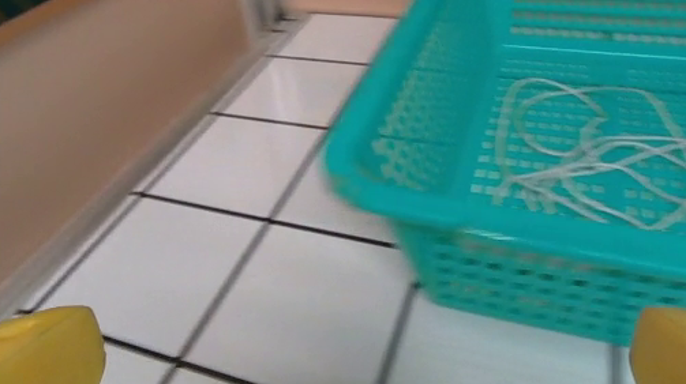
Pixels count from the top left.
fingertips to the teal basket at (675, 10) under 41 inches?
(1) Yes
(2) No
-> 1
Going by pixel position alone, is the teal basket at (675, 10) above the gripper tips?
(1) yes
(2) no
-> 1
